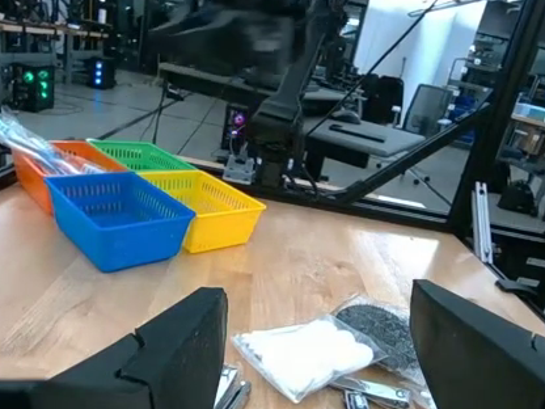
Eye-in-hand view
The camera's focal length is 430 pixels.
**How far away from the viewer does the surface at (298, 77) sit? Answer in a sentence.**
Looking through the camera, the surface at (298, 77) is about 0.743 meters away.

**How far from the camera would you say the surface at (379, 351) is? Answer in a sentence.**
Measured from the camera, the surface at (379, 351) is 0.360 meters away.

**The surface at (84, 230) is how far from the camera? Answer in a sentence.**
The surface at (84, 230) appears at a camera distance of 0.435 meters.

